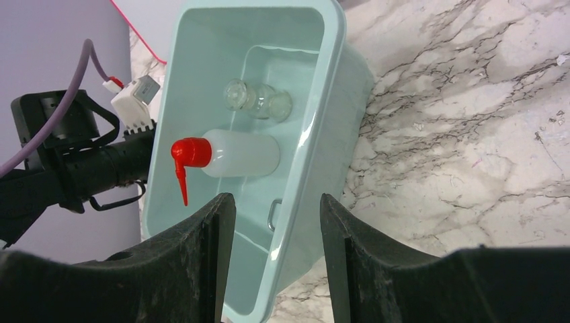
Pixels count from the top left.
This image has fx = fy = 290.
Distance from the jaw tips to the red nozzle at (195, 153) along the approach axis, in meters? 0.130m forward.
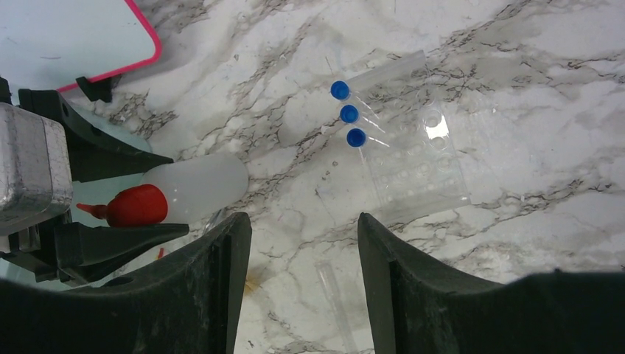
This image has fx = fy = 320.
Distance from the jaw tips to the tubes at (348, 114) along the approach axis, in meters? 0.105m forward.
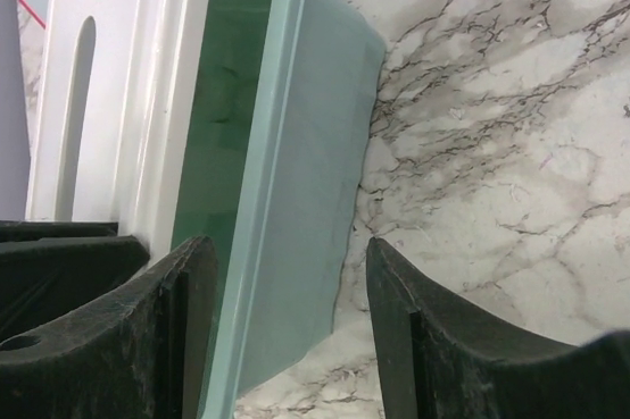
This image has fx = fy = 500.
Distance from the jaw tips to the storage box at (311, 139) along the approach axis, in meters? 0.130m forward.
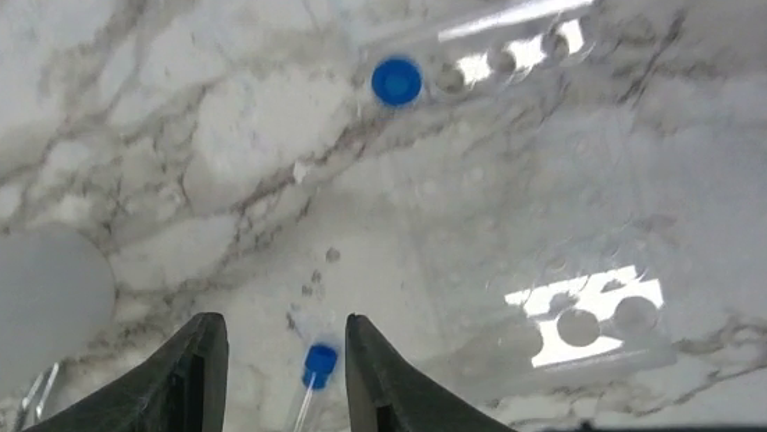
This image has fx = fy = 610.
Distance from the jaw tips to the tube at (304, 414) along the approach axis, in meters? 0.036m forward.
